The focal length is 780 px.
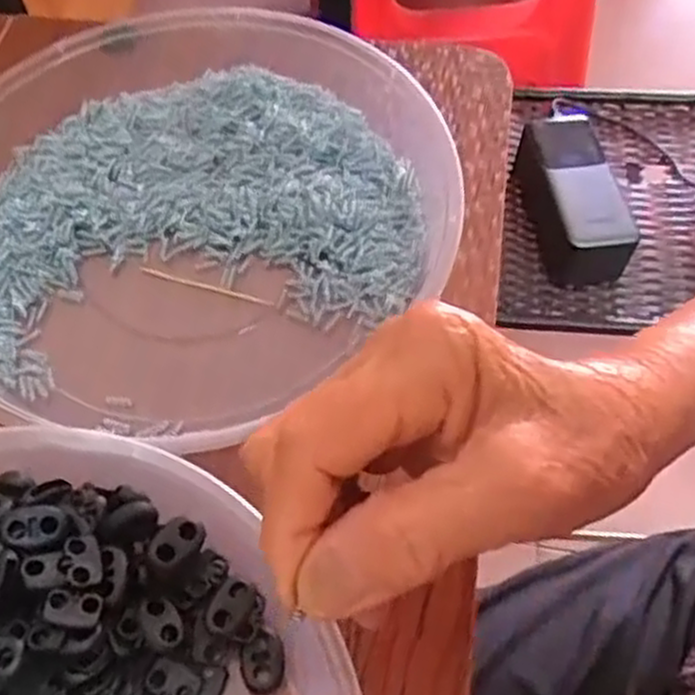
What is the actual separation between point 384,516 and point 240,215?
0.680 feet

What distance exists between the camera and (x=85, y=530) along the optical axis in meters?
0.264

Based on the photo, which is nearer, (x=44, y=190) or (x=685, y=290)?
(x=44, y=190)

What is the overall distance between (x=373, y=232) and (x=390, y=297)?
3.5 centimetres

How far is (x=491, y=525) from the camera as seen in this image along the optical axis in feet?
0.607

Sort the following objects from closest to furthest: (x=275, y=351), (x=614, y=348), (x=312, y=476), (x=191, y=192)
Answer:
(x=312, y=476) < (x=275, y=351) < (x=191, y=192) < (x=614, y=348)

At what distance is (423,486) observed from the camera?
191mm

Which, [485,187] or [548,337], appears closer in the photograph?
[485,187]

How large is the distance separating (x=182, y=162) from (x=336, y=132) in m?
0.077

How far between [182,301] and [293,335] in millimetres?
54

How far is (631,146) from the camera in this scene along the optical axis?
0.689 meters

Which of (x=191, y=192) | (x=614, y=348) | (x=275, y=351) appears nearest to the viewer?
(x=275, y=351)

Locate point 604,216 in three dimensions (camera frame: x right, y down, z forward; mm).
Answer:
(188, -96, 581)

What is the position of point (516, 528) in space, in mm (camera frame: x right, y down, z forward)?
(40, 43, 185)

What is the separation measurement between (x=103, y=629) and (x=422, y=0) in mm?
1517

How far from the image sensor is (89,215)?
36.0 centimetres

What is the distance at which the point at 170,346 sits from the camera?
1.097 feet

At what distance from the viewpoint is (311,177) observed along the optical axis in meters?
0.366

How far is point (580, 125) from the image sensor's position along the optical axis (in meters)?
0.645

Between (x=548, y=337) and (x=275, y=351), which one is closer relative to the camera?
(x=275, y=351)

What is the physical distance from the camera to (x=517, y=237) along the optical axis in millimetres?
638

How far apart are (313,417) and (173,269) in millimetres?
184

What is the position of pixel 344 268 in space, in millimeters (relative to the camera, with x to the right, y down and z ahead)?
(-2, -35, 346)
